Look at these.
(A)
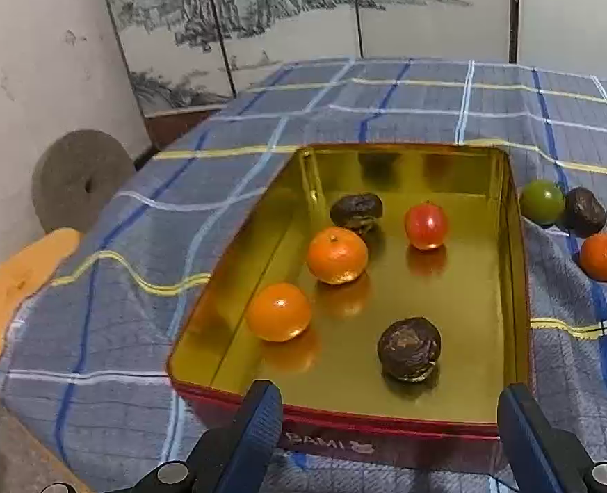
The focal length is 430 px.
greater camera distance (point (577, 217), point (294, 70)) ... Point (294, 70)
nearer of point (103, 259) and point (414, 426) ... Point (414, 426)
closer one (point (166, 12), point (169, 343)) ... Point (169, 343)
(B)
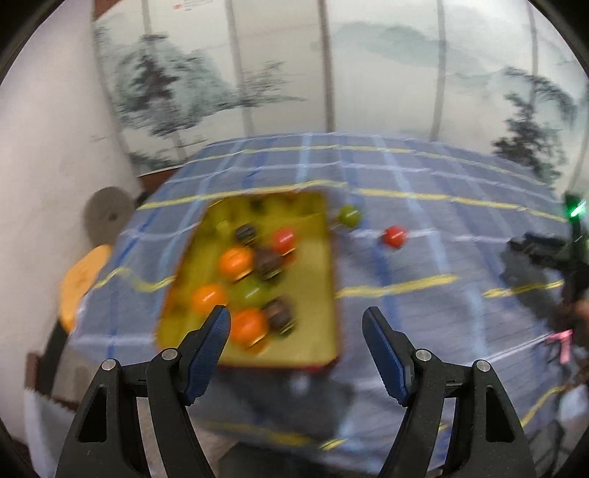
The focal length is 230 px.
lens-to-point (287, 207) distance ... 0.339 m
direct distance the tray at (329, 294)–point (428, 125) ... 0.994 m
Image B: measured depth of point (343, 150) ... 0.526 m
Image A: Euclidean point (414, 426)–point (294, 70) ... 0.687 m
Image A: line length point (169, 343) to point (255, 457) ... 0.188 m
